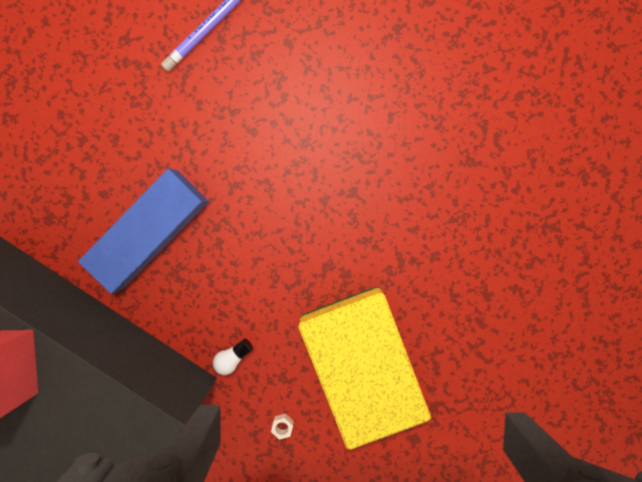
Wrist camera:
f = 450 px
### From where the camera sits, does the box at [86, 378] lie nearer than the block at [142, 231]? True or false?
true

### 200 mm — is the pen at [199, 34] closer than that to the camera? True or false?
false

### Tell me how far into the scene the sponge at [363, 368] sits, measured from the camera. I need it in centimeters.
34 cm

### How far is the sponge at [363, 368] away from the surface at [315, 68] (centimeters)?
23 cm

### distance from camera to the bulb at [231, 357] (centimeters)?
36 cm

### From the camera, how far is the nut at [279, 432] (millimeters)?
374 mm

